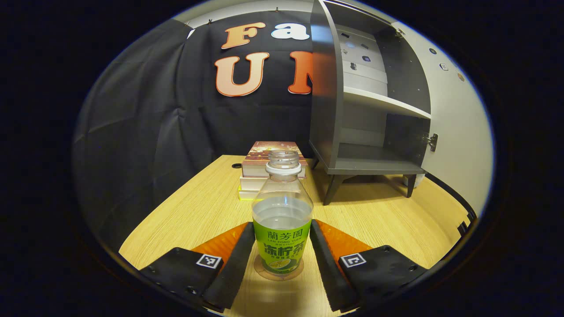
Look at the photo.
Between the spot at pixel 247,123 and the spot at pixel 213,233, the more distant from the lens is the spot at pixel 247,123.
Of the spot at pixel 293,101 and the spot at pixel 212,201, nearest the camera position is the spot at pixel 212,201.
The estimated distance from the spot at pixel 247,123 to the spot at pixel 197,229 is 0.669 metres.
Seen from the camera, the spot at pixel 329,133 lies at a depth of 0.323 metres.
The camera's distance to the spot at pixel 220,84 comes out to 0.678 metres.
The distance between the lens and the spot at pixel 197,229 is 0.265 metres.
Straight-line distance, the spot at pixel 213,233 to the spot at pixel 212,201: 0.138 metres.
